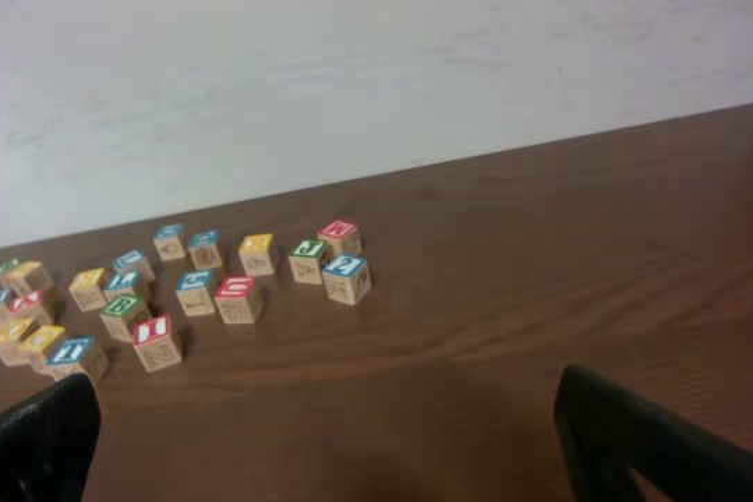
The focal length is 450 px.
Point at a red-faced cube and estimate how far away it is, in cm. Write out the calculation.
Location: (156, 339)
Edges: (148, 320), (165, 368)
Size in pixels = √((165 - 148)² + (368 - 320)²) = 51 px
Actual size ≈ 4.1 cm
Distance = focal length × actual size / size in pixels = 450 × 4.1 / 51 = 36.2 cm
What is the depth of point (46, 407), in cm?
7.8
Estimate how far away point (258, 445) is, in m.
0.284
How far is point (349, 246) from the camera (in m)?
0.436
